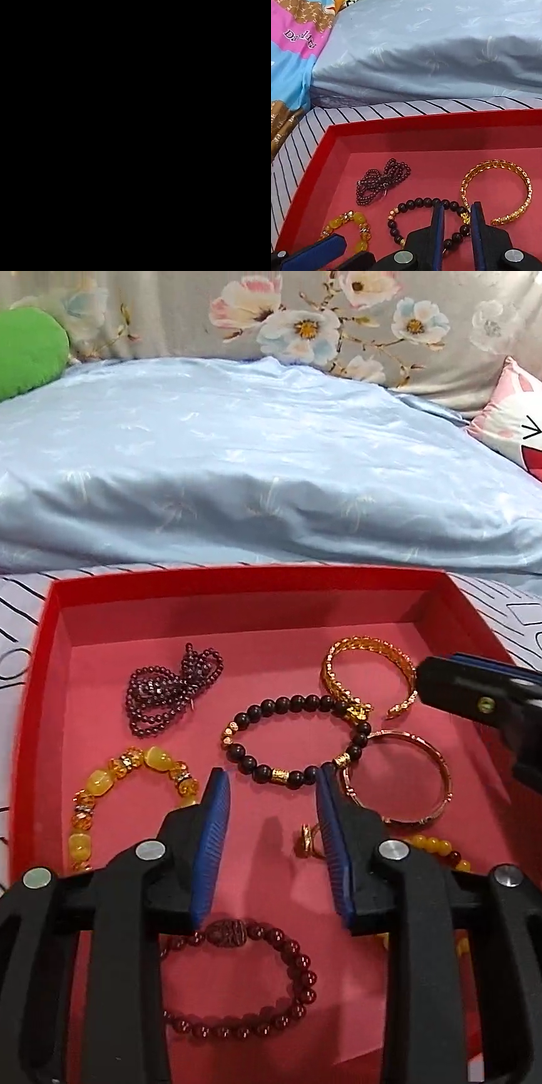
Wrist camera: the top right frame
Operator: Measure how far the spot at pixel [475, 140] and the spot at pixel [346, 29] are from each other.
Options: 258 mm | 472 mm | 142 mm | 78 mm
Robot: 472 mm
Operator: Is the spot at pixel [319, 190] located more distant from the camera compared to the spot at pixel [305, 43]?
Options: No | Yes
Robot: No
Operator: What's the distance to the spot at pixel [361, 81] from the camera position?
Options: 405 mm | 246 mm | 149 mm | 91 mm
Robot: 405 mm
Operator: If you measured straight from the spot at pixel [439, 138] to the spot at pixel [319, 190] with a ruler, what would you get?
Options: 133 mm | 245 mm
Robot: 133 mm
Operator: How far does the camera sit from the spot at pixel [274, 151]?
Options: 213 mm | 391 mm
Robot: 391 mm
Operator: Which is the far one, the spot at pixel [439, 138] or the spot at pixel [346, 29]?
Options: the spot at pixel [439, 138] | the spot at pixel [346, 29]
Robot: the spot at pixel [346, 29]
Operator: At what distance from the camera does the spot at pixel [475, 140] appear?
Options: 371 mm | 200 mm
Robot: 200 mm
